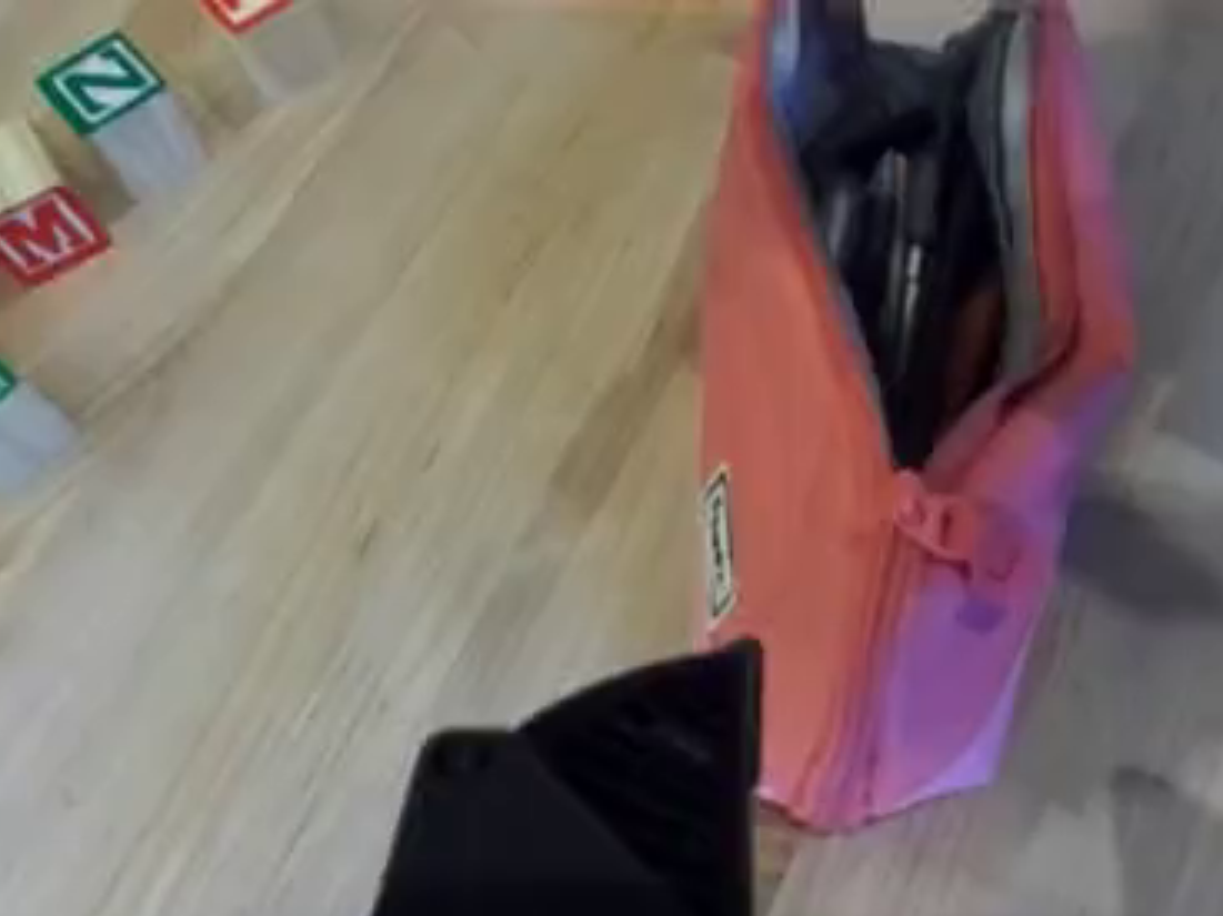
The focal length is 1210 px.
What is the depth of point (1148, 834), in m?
0.32
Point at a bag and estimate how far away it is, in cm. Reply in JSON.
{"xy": [918, 304], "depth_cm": 33.3}
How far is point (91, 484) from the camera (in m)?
0.35
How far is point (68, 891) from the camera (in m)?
0.31
